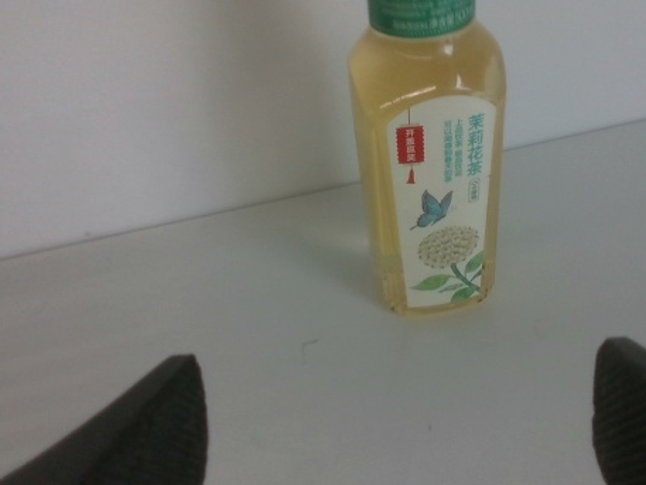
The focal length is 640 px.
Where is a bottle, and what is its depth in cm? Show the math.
Position in the image: (429, 161)
Edge pixels: (358, 145), (502, 145)
Size in pixels = 502 - 358 = 144 px
Physical size ≈ 6.1 cm
Depth = focal length * physical size / size in pixels = 640 * 6.1 / 144 = 27.1 cm
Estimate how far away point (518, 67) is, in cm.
38.7
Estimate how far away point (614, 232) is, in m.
0.367
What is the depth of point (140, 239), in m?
0.396
